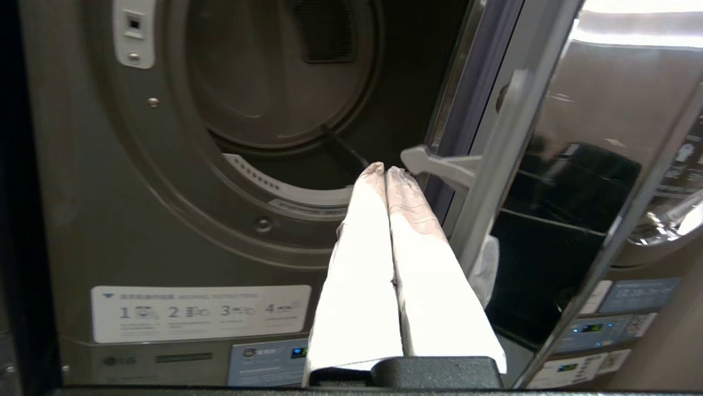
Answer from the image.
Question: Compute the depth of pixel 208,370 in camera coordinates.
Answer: 518mm.

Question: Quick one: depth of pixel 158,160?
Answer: 379mm.

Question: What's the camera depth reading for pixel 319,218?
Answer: 503mm.

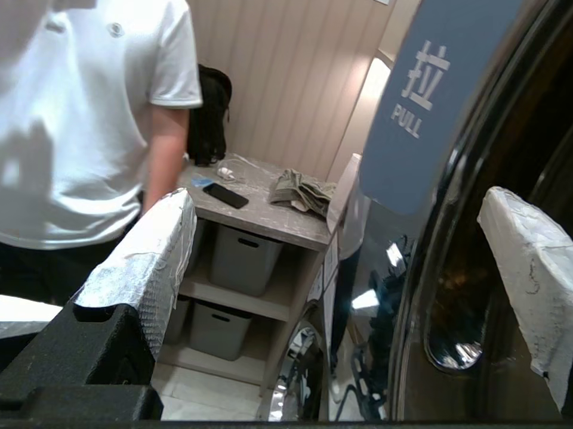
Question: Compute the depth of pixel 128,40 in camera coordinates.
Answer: 704mm.

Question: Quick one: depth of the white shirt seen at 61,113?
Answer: 728mm.

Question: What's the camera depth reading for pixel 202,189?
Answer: 1356mm.

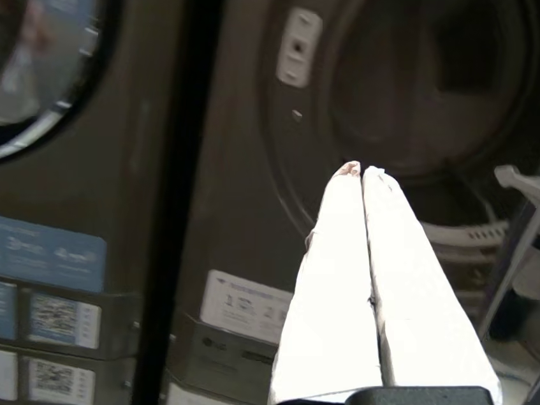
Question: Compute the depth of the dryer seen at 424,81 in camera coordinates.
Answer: 444mm.

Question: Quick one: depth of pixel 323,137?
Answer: 482mm.

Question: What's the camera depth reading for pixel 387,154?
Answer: 485mm.

